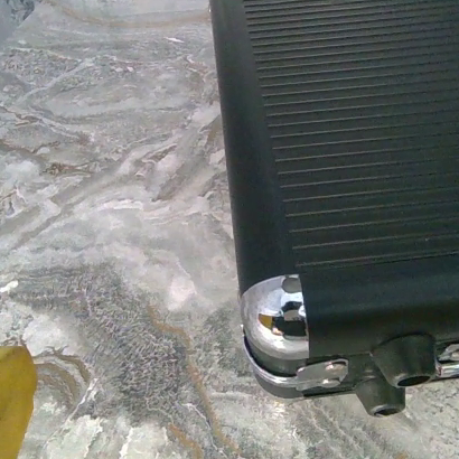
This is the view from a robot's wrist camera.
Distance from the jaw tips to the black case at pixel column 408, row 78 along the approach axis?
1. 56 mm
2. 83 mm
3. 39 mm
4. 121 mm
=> 2
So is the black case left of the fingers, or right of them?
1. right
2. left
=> 1
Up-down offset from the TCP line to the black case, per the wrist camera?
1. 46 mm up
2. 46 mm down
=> 1
